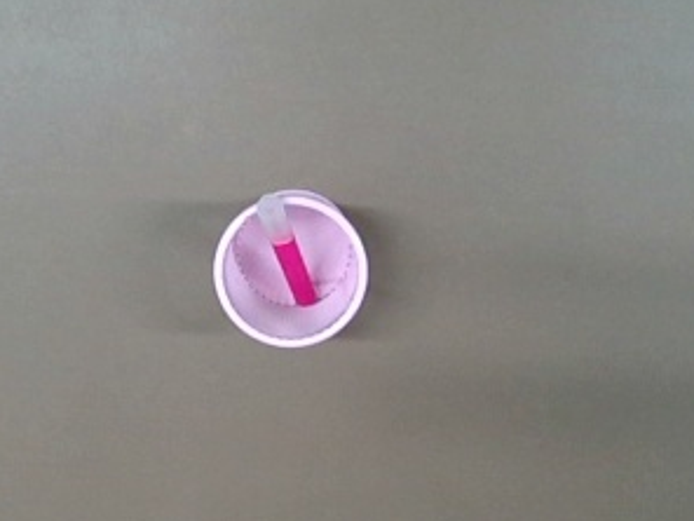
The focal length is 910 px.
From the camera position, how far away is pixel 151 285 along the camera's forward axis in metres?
0.63

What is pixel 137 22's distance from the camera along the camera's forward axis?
0.60 m

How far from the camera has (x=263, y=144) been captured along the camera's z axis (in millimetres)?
618

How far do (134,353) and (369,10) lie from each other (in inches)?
11.24

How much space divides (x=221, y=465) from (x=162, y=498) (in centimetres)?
5.0

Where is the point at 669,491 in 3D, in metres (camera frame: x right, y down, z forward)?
(0.224, 0.163, 0.664)

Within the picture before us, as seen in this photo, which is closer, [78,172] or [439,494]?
[78,172]

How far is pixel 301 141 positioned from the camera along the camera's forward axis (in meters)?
0.62

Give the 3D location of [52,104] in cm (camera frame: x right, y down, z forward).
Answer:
(-20.3, -10.7, 60.8)

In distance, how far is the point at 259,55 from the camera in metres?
0.61

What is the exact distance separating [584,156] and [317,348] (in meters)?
0.22

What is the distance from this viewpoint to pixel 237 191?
62.2 cm

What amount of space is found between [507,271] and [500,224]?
0.107ft

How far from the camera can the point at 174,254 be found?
24.65 inches

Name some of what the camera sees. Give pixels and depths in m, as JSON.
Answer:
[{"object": "cup", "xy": [245, 296], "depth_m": 0.581}, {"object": "marker", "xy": [294, 261], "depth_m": 0.562}]

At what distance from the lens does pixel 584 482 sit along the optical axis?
2.168 feet
